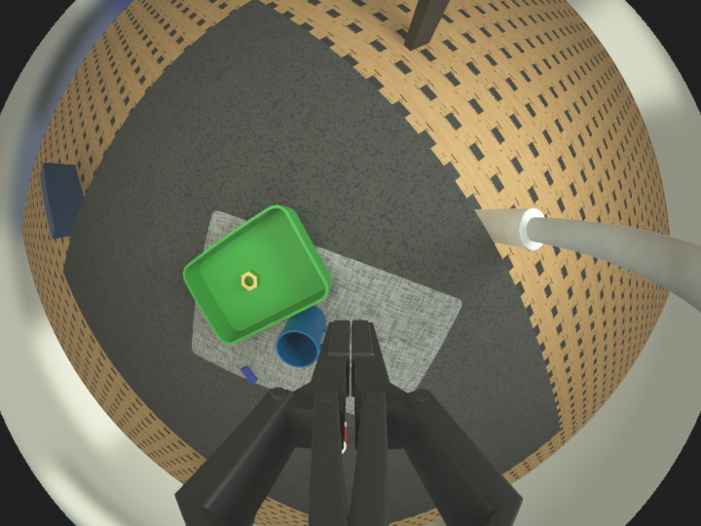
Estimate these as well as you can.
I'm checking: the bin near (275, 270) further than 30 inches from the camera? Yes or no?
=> no
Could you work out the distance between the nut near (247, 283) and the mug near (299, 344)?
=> 5.9 inches
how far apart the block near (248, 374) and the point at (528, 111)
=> 80.7 inches
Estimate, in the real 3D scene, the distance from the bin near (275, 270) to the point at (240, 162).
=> 8.6 inches
